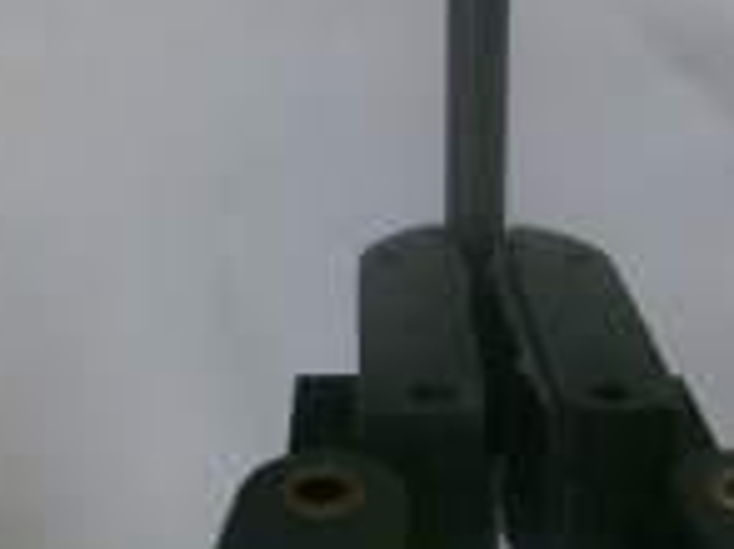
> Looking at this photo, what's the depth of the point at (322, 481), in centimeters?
Roughly 7.1 centimeters from the viewpoint.
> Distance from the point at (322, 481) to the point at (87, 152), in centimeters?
19.2 centimeters
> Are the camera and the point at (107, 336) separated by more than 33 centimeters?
no
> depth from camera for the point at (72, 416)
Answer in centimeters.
Around 20.4 centimeters.
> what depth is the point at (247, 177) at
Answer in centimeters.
23.8 centimeters or so.
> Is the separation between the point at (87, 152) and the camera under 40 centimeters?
yes
